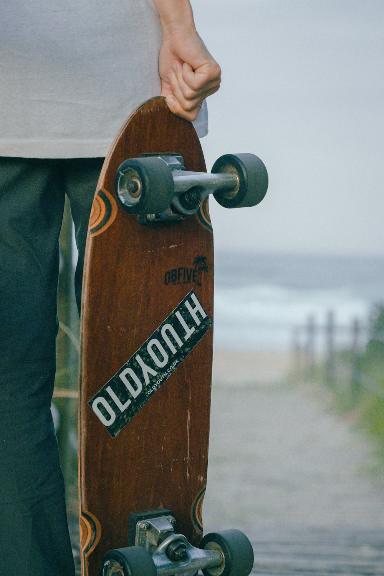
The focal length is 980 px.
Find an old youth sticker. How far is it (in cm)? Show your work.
Location: (151, 364)
Endpoints: (102, 422), (202, 306)
Span in pixels = √((202 − 102)² + (422 − 306)²) = 153 px
Real span ≈ 20.0 cm
Depth = focal length × real span ÷ span in pixels = 980 × 20.0 ÷ 153 = 128.1 cm
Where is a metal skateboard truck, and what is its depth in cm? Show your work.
Location: (186, 187)
Endpoints: (116, 191), (266, 179)
Span in pixels = √((266 − 116)² + (191 − 179)²) = 150 px
Real span ≈ 19.3 cm
Depth = focal length × real span ÷ span in pixels = 980 × 19.3 ÷ 150 = 126.1 cm
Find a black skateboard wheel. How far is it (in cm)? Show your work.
Location: (144, 185)
Endpoints: (115, 179), (174, 192)
Span in pixels = √((174 − 115)² + (192 − 179)²) = 60 px
Real span ≈ 7.2 cm
Depth = focal length × real span ÷ span in pixels = 980 × 7.2 ÷ 60 = 117.6 cm
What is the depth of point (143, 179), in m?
1.154
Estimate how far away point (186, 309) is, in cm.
132.4
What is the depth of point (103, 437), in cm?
123.2
